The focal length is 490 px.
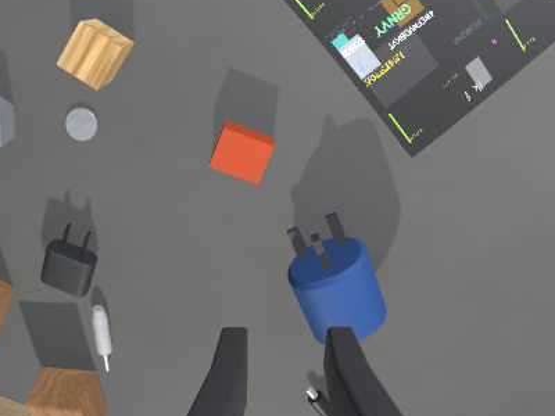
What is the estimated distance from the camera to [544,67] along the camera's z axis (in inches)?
9.35

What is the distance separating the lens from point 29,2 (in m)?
0.213

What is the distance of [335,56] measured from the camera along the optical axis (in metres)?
0.223

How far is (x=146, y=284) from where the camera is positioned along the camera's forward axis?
0.285m

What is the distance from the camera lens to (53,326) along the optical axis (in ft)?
0.978

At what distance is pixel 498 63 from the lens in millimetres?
226

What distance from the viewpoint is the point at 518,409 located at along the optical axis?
0.351 m

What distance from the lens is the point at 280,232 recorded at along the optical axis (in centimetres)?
27.3

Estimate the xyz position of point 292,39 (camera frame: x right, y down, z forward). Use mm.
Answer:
(8, -83, 230)
